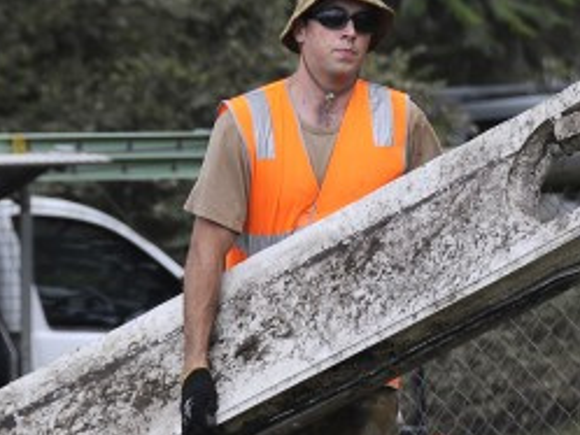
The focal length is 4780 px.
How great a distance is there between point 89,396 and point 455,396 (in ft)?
15.7

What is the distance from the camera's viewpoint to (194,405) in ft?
35.3

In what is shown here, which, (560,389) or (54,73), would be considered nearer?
(560,389)

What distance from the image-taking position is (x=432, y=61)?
41026mm

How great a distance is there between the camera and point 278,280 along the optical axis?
36.4ft

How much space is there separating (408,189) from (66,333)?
438 inches

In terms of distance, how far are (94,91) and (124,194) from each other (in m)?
2.47

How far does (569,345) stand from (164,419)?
4.67 metres

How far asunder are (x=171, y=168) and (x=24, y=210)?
924 mm

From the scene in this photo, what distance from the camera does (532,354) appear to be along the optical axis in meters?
15.7

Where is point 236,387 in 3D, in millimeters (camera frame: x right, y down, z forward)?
(-123, 391, 10989)

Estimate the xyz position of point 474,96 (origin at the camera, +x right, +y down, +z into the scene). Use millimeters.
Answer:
(1451, -956, 37702)

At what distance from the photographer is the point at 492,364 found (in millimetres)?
15765

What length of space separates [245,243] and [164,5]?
19677 millimetres

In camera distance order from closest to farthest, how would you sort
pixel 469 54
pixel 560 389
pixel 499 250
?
pixel 499 250 → pixel 560 389 → pixel 469 54

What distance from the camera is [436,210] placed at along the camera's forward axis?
1079 centimetres

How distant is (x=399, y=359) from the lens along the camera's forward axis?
11135 millimetres

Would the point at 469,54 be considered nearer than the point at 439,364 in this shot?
No

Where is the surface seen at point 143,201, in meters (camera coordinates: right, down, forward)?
(-0.87, -0.10, 28.44)

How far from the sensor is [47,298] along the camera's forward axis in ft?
72.8

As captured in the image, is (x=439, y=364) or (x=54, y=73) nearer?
(x=439, y=364)

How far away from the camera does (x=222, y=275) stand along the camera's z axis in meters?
11.2

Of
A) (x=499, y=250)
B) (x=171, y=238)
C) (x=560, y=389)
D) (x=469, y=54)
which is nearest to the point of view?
(x=499, y=250)
